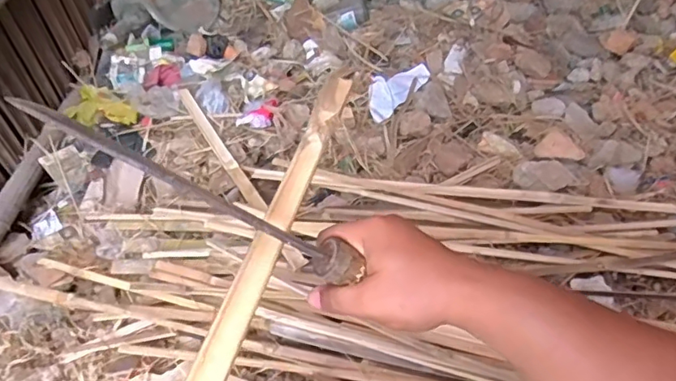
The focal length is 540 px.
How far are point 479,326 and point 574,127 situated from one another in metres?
0.831

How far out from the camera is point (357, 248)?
0.396m

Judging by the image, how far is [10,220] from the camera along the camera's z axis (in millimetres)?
980

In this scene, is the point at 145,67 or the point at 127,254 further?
the point at 145,67

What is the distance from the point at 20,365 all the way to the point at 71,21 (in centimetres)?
81.7

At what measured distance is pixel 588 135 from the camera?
1057 millimetres

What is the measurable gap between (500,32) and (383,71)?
0.315m

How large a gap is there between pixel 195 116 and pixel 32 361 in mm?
552

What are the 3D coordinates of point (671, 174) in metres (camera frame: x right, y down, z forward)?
(0.616, -0.030, 0.993)

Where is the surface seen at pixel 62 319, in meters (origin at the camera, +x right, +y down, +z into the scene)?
(-0.447, 0.209, 0.889)

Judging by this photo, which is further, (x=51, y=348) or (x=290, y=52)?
(x=290, y=52)

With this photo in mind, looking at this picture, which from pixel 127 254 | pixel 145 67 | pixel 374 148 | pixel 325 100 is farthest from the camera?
pixel 145 67

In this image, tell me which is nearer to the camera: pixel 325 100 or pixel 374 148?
pixel 325 100

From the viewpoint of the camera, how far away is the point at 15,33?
109.3 cm

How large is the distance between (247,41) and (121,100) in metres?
0.334

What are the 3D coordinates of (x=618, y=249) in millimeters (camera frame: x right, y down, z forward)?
(445, 94, 851)

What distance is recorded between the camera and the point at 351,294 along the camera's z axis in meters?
0.384

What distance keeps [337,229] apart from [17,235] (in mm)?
833

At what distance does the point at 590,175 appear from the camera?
3.253ft

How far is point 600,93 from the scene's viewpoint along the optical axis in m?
1.138

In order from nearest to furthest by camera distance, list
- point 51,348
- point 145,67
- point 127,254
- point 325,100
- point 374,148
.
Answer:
point 325,100, point 51,348, point 127,254, point 374,148, point 145,67

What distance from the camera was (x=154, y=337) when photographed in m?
0.842

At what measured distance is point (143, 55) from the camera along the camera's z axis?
131.8 cm
